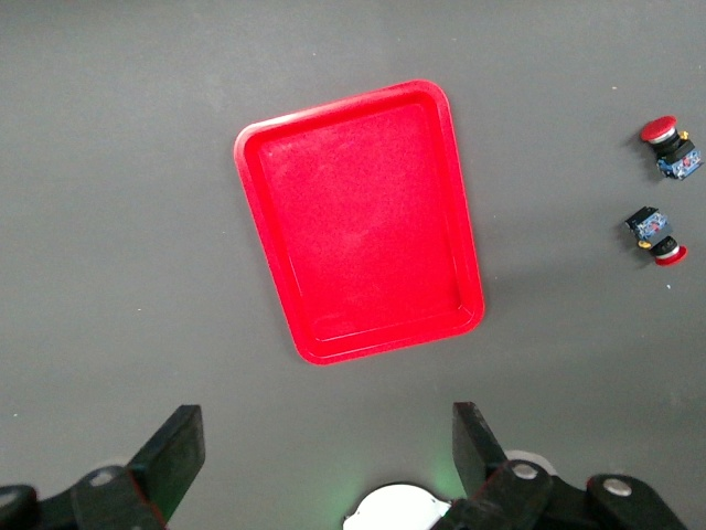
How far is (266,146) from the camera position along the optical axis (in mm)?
536

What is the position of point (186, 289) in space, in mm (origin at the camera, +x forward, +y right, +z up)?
(593, -235, -28)

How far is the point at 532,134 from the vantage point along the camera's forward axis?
53.7 cm

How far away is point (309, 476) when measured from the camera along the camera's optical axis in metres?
0.690

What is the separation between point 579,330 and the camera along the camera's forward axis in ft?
2.028

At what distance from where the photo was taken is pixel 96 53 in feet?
1.650

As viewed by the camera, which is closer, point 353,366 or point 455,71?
point 455,71

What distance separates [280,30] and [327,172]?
0.172m

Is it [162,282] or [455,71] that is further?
[162,282]

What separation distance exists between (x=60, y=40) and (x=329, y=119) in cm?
32.7

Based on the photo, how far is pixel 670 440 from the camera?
67.6 cm

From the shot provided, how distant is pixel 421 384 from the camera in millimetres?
642

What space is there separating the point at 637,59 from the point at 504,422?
1.726 feet

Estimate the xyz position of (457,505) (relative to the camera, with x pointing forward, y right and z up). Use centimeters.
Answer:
(8.7, 2.1, -4.8)

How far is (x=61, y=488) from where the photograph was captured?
2.269ft

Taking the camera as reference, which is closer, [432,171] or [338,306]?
[432,171]

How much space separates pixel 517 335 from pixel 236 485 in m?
0.507

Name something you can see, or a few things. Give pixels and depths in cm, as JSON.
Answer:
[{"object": "red tray", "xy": [359, 221], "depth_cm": 56.7}]
